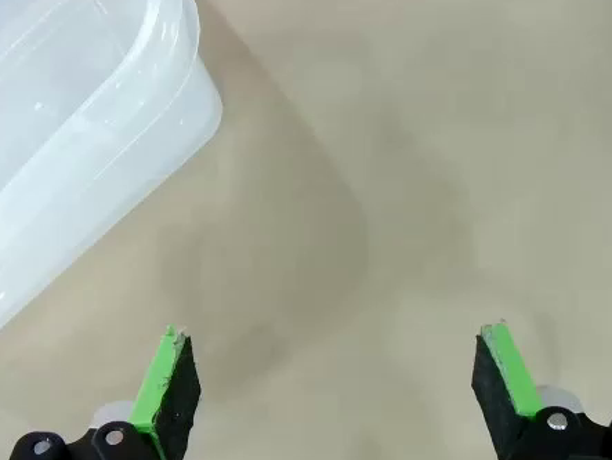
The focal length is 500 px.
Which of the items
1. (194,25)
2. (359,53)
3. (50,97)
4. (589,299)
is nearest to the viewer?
(194,25)

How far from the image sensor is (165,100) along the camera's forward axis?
0.529 feet

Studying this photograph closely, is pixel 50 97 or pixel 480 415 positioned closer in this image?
pixel 480 415

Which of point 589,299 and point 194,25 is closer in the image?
point 194,25

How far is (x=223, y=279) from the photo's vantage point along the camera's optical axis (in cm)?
25.4

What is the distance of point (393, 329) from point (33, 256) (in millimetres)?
173

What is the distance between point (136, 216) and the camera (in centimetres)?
26.5

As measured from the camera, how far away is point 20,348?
27.4 centimetres

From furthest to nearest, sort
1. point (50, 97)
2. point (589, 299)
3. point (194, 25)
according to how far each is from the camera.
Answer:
point (50, 97) → point (589, 299) → point (194, 25)

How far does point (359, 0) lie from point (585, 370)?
0.229m

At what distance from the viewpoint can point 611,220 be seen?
0.727ft

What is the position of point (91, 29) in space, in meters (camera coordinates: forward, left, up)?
(0.272, 0.133, 0.121)

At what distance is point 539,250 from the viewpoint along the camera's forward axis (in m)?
0.228

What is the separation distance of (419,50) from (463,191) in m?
0.078

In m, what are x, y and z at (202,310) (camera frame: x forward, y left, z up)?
(0.255, 0.054, -0.042)

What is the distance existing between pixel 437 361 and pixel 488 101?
0.133 metres

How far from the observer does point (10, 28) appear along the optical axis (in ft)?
0.909

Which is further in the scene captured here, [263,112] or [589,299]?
[263,112]

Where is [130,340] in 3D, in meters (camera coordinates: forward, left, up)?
(0.261, 0.097, -0.061)

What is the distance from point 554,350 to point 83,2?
0.338m

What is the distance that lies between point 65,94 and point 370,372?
0.772ft

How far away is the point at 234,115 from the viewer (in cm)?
26.0

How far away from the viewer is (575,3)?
231mm
